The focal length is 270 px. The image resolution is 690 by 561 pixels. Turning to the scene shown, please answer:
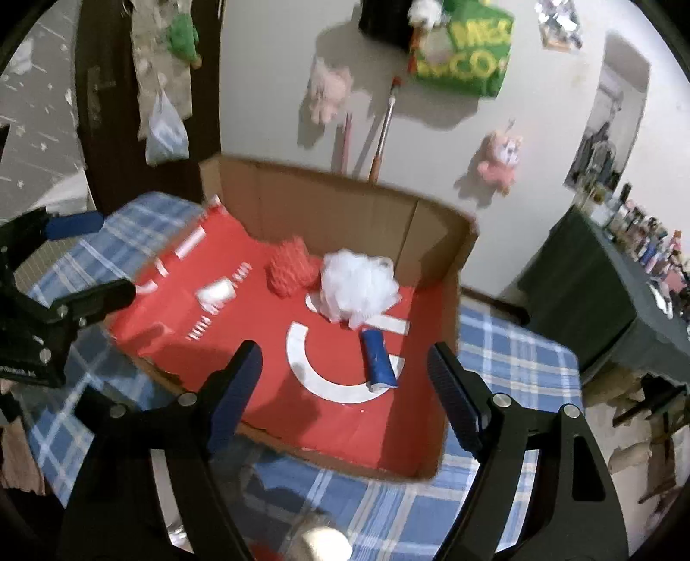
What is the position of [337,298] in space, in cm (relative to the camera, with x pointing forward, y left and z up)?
(29.6, 0.6, -2.6)

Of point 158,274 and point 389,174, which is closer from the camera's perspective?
point 158,274

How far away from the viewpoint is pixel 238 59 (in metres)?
0.947

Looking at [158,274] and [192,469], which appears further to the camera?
[158,274]

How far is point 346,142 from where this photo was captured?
106.2 cm

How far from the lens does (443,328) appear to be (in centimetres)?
28.0

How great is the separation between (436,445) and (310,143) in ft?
4.230

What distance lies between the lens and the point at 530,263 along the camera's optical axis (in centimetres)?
112.5

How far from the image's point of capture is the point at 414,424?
0.737 ft

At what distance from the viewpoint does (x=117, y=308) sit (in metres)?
0.110

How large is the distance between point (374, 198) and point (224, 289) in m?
0.218

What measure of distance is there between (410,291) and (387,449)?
223mm

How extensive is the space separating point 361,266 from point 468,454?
24.9 cm

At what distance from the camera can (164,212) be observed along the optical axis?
0.452 metres

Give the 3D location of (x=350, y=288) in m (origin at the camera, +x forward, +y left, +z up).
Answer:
(0.294, -0.008, -0.015)

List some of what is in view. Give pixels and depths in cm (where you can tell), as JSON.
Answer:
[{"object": "small white roll", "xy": [217, 294], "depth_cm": 30.8}, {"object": "red mesh sponge", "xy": [290, 268]}, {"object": "white bath pouf", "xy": [358, 290], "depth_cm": 29.3}, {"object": "blue plaid cloth", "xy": [509, 345], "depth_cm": 32.6}, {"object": "cardboard box", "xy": [341, 203], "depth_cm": 32.9}, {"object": "blue roll", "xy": [380, 360], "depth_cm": 27.6}]

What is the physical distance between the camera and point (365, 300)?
293 millimetres
